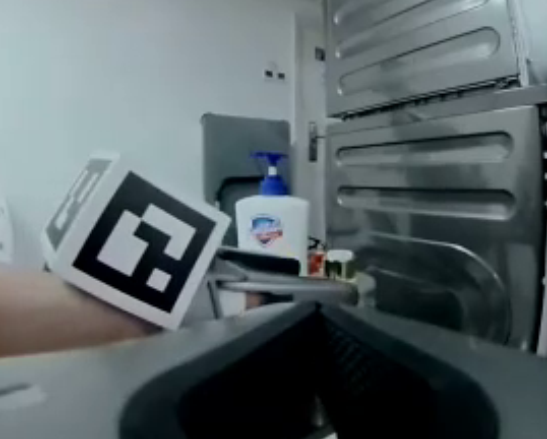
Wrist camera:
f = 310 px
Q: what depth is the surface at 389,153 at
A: 584 mm
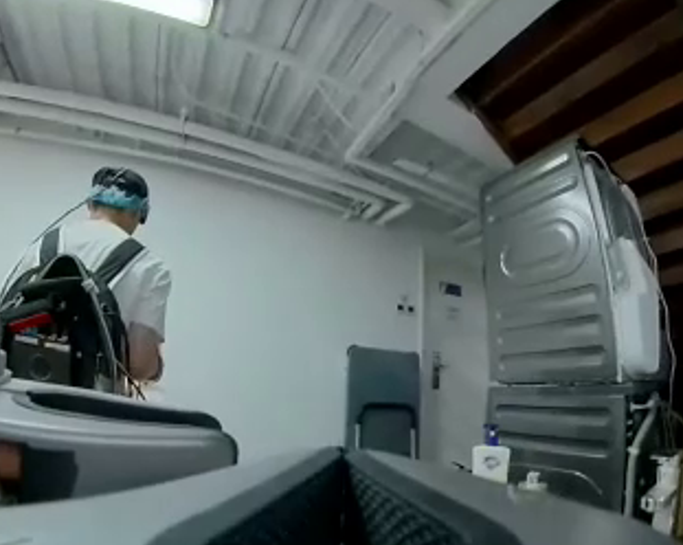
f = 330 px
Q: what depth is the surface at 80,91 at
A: 1840 mm
